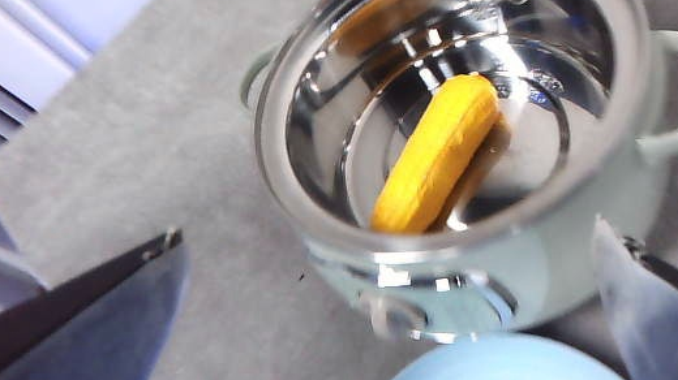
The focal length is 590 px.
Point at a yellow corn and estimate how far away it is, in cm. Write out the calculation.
Pixel: (436, 154)
Edges: (409, 141), (462, 173)
Apparent size = √((462 - 409)² + (173 - 141)²) = 62 px
True size ≈ 4.1 cm
Distance from the camera = focal length · true size / apparent size = 590 · 4.1 / 62 = 39.0 cm
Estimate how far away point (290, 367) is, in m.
0.417
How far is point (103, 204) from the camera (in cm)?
58.8
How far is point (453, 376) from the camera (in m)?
0.359
